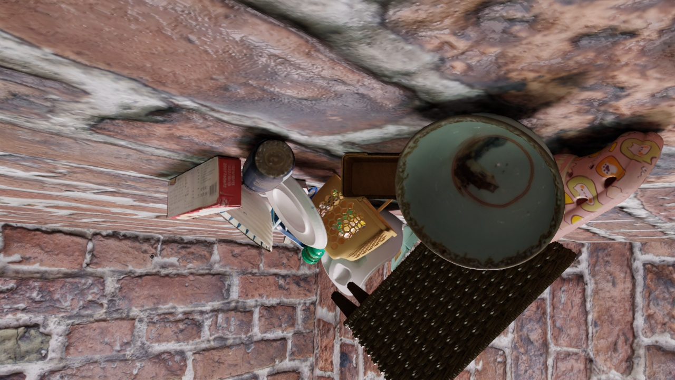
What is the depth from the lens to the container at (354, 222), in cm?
83.4
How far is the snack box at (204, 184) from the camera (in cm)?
80.9
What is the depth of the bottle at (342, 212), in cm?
105.2
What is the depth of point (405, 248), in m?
1.187
